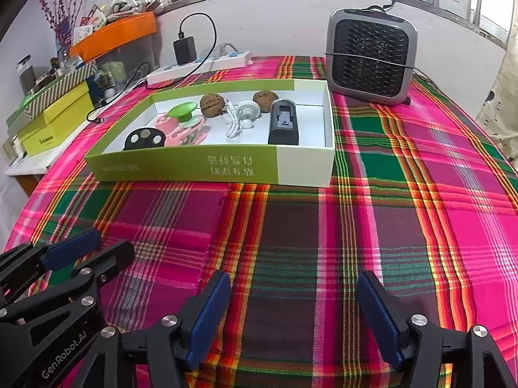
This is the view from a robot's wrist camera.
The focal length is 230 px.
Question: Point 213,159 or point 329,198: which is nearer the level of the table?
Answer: Point 329,198 is lower.

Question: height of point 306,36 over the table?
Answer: Its height is 5.0 cm.

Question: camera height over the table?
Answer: The camera is at 11.9 cm.

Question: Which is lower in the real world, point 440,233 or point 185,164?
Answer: It's point 440,233.

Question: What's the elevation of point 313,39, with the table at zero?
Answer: Its height is 4.4 cm.

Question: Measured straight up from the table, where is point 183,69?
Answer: It's 1.9 cm up.

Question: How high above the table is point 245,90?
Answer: Its height is 2.5 cm.

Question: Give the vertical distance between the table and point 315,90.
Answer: It's 2.5 cm up.

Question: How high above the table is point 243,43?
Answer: Its height is 3.4 cm.

